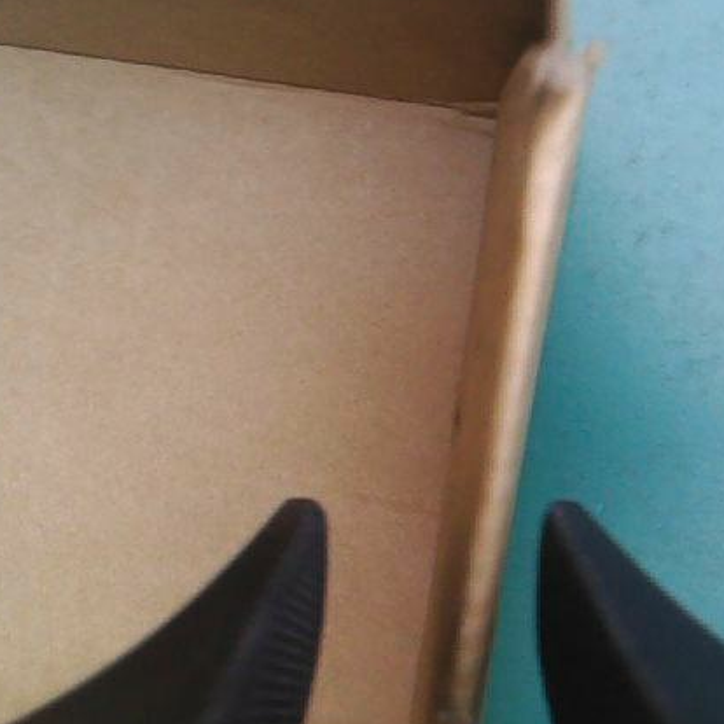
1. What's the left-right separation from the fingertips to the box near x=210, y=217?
5.2 cm left
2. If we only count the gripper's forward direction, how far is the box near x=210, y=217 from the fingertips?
about 10.2 cm
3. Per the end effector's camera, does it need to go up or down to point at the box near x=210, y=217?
up
